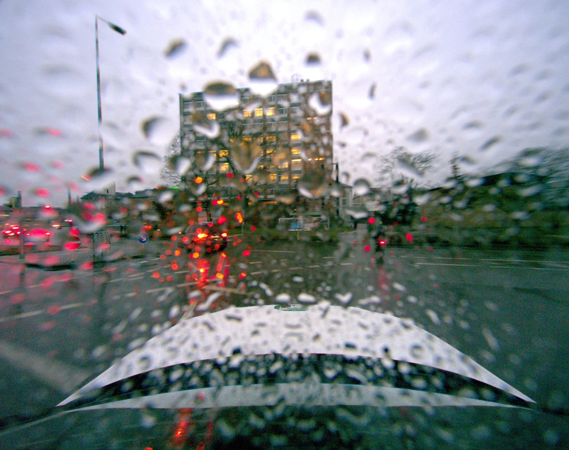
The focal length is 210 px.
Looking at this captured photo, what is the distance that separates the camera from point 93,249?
9471mm

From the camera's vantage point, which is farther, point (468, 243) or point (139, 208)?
point (468, 243)

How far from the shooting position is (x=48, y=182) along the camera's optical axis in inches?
339

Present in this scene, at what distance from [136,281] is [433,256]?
1516 cm

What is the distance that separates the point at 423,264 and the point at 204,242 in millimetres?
10495

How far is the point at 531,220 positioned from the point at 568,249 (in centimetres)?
2241

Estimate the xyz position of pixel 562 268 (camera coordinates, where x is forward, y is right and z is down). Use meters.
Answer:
(7.16, 9.22, 1.49)

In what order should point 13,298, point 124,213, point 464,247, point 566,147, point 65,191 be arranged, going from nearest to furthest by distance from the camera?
point 13,298 → point 65,191 → point 124,213 → point 464,247 → point 566,147

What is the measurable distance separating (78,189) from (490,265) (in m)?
17.0

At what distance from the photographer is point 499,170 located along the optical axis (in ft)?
68.3

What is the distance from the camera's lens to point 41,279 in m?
8.39

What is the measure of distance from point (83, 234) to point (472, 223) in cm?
4039

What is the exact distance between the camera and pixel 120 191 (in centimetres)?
1128

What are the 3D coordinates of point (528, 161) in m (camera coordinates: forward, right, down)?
(18.40, 20.72, -5.33)

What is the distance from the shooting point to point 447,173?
51.4 feet

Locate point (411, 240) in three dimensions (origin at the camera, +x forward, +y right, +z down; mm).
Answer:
(17065, 9861, 1308)

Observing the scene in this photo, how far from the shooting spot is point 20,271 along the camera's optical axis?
8.03 m

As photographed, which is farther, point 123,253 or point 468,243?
point 468,243

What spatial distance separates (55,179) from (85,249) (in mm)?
3499

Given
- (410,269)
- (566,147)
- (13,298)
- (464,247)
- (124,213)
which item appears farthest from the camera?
(566,147)

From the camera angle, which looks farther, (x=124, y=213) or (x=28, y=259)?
(x=124, y=213)

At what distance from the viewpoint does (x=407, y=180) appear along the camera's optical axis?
43182 millimetres

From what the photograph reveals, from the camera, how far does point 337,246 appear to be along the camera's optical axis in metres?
18.1
